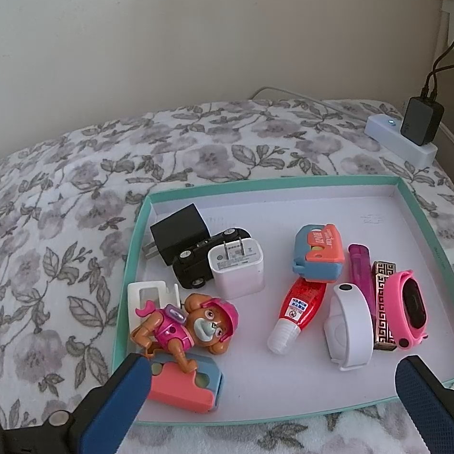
To spot the black plug near (424,114) near the beginning of an edge-to-edge sweep of the photo, should the sweep begin at the right or left edge?
(a) right (b) left
a
Pulling the black plug near (424,114) toward the side edge of the photo it's closest to: left or right?
(a) right (b) left
a
In a coordinate system for this image where y increases upward, would the black toy car near (192,270) get a higher y value than the black plug near (424,114)?
(a) yes (b) no
b
When handing tools across in bottom-to-top image order, which of the black plug near (424,114) or the red glue bottle near (304,298) passes over first?
(a) the red glue bottle (b) the black plug
a
